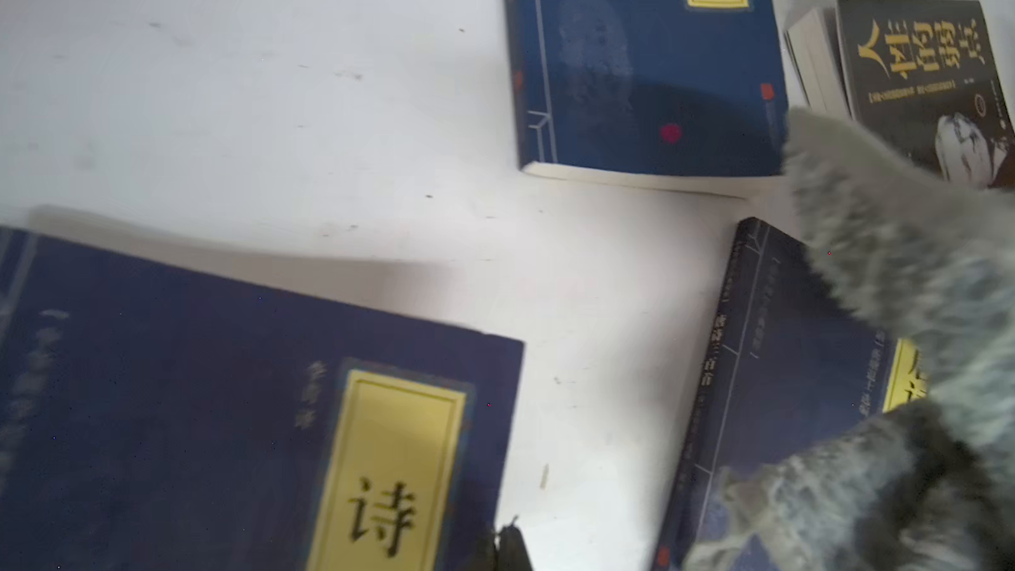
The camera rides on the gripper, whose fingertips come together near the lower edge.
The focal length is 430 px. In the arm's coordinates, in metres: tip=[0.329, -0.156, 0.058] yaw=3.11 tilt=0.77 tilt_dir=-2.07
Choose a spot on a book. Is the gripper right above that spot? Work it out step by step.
Book: at (150, 459)
Spot straight below the gripper: (466, 524)
Offset right in the picture: about -0.074 m
Offset up in the picture: about 0.019 m
Picture right, in the arm's axes = (cos(yaw), sin(yaw)) = (cos(3.11), sin(3.11)) = (-1.000, 0.032)
Picture up, in the arm's axes = (-sin(yaw), cos(yaw)) = (-0.032, -1.000)
Move = offset right * picture right + offset up * picture up = -0.074 * (-1.000, 0.032) + 0.019 * (-0.032, -1.000) = (0.073, -0.021) m
Goal = tip + move = (0.329, -0.156) + (0.073, -0.021) = (0.402, -0.177) m
Distance to move = sqrt(0.073^2 + (-0.021)^2) = 0.076 m
Lined up (within 0.02 m)? 0.076 >= 0.02, so no
